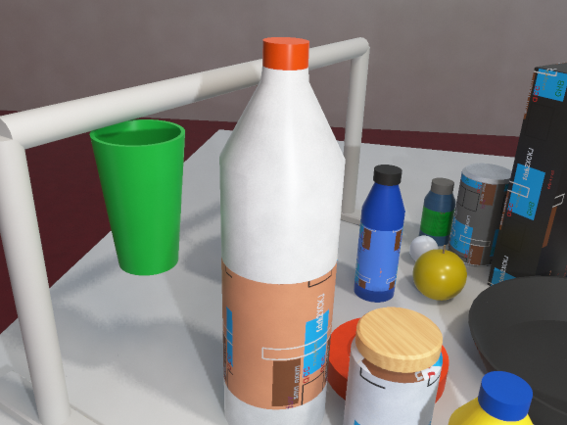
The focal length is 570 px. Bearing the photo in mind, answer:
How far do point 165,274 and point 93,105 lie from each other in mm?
323

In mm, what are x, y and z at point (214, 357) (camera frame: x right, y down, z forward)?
(-67, 142, 559)

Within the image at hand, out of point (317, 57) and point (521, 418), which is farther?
point (317, 57)

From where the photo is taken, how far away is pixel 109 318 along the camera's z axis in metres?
0.613

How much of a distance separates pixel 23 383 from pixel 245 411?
20.4cm

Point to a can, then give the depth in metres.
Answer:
(479, 212), 0.703 metres

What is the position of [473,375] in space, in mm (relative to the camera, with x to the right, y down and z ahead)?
(184, 158, 545)

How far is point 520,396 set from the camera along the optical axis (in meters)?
0.337

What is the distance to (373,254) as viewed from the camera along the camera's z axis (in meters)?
0.630

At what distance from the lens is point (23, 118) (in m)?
0.372

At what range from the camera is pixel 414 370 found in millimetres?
391

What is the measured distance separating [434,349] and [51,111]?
0.308 m

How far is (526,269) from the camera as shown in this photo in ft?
2.123

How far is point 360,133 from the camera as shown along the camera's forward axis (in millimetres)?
798

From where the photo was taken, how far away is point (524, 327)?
61.1 centimetres

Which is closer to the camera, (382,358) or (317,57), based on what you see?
(382,358)

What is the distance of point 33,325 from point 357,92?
51.1 centimetres

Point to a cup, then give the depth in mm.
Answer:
[142,191], 414 mm
